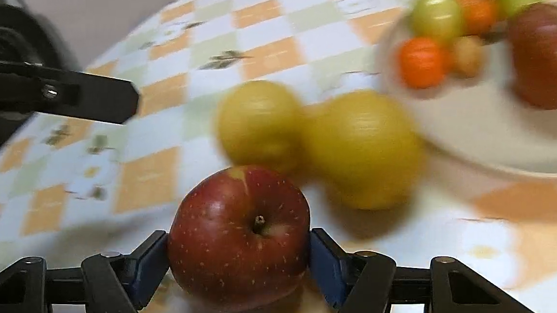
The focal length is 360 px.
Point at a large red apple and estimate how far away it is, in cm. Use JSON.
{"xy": [237, 248], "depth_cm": 12.1}
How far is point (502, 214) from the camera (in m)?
0.146
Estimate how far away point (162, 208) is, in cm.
23.9
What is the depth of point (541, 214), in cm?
13.4
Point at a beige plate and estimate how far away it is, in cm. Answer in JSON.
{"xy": [474, 119], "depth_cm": 18.7}
